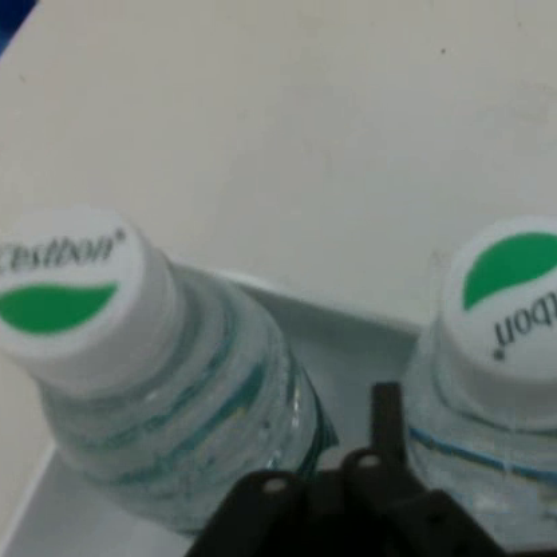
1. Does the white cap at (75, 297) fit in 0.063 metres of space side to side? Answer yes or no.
Yes.
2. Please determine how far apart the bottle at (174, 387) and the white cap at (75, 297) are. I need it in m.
0.03 metres.
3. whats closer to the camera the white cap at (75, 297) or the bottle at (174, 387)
The white cap.
